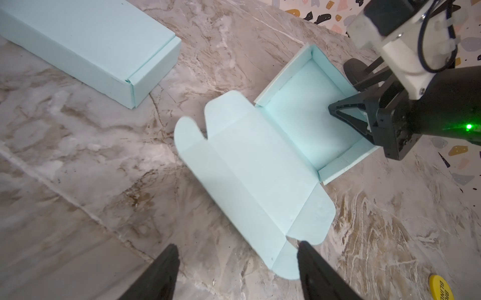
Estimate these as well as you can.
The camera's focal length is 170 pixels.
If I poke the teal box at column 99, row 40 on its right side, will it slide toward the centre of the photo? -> no
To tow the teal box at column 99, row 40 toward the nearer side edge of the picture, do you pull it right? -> no
